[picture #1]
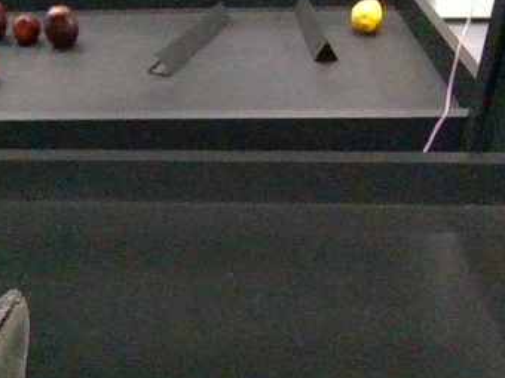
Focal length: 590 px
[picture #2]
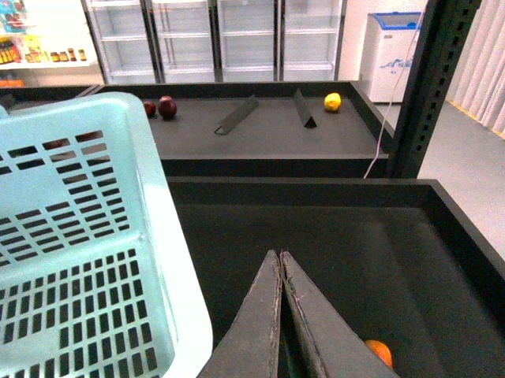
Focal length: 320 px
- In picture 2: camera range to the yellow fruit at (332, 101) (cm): 122.6
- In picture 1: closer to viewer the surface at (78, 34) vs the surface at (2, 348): surface at (2, 348)
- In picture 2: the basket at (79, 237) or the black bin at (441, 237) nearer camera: basket
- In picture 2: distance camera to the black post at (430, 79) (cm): 59.5
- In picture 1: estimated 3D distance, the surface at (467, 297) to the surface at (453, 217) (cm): 14.3
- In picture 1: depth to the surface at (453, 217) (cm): 77.3
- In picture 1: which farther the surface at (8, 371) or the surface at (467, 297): surface at (467, 297)
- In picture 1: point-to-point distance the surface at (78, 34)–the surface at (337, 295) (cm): 89.6
